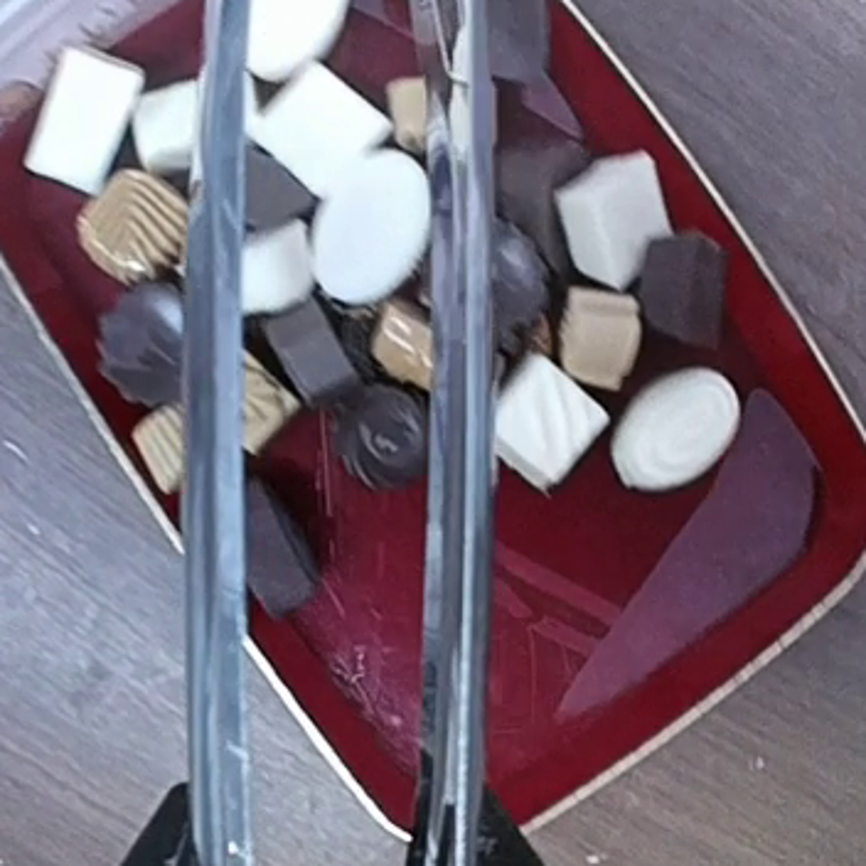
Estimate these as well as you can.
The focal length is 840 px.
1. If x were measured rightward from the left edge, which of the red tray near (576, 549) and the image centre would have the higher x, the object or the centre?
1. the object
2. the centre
1
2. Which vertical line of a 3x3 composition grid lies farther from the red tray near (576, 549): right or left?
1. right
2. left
2
